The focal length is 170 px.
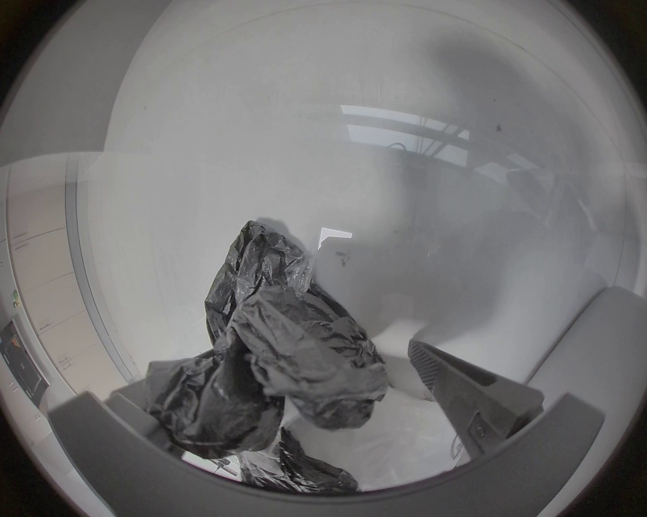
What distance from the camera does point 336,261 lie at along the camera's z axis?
0.103 m

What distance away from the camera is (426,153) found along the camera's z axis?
0.078m

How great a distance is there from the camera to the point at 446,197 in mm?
80
